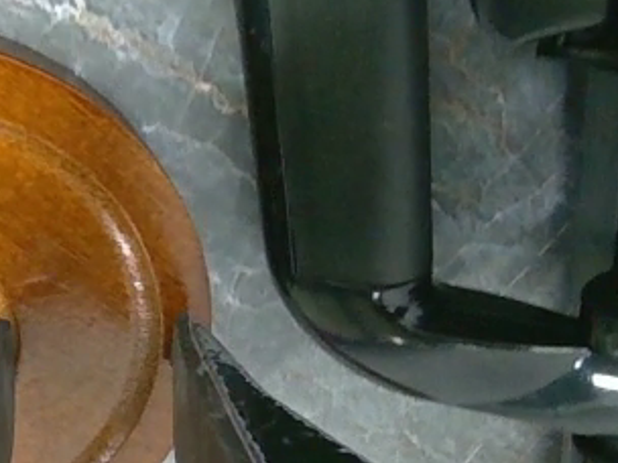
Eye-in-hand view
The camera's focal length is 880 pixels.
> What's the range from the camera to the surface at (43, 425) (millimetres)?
I'd estimate 154mm.
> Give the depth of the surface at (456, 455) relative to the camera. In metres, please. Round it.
The surface at (456, 455) sits about 0.21m away.
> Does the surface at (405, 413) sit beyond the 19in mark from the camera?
no
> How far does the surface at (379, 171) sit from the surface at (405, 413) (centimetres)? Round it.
I get 7cm.
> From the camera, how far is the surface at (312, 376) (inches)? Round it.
I'd say 7in.
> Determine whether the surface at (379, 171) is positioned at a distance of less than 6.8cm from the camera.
no
